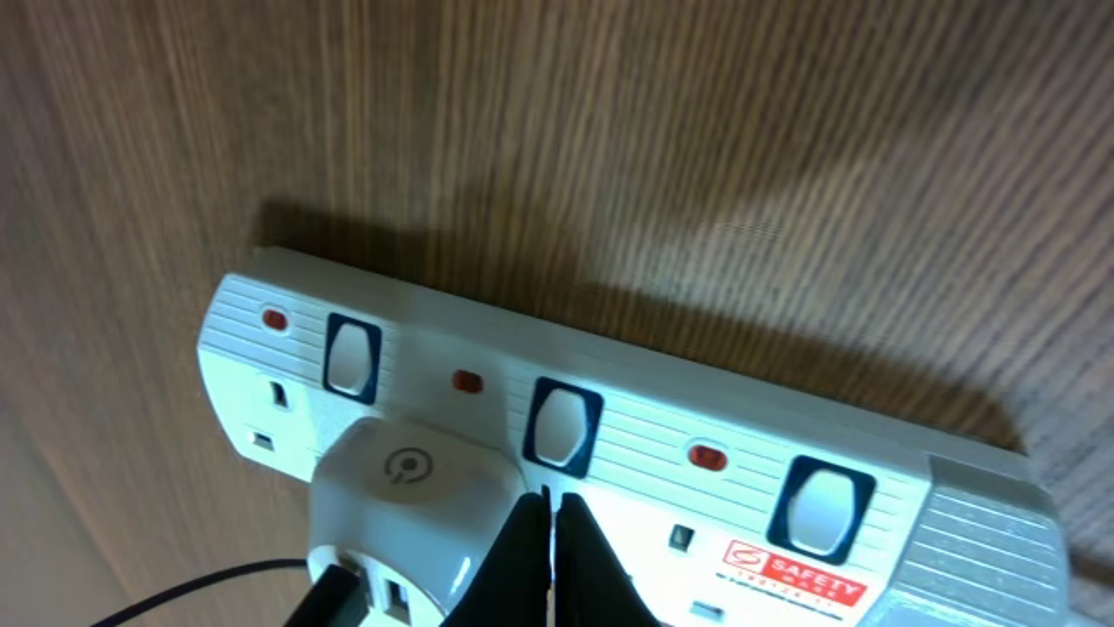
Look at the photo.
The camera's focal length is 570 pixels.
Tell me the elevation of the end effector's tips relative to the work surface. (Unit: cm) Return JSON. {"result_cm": 5.0}
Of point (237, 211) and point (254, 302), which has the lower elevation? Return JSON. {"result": "point (237, 211)"}
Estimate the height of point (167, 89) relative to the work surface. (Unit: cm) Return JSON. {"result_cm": 0.0}
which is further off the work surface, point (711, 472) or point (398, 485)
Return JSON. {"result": "point (398, 485)"}
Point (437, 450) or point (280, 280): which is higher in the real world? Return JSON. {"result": "point (437, 450)"}
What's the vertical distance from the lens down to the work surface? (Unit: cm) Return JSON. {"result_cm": 10.7}
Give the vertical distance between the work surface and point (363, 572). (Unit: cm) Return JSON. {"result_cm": 5.9}
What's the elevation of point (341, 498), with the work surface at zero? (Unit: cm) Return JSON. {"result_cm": 5.3}
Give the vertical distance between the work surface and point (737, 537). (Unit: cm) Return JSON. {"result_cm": 2.3}
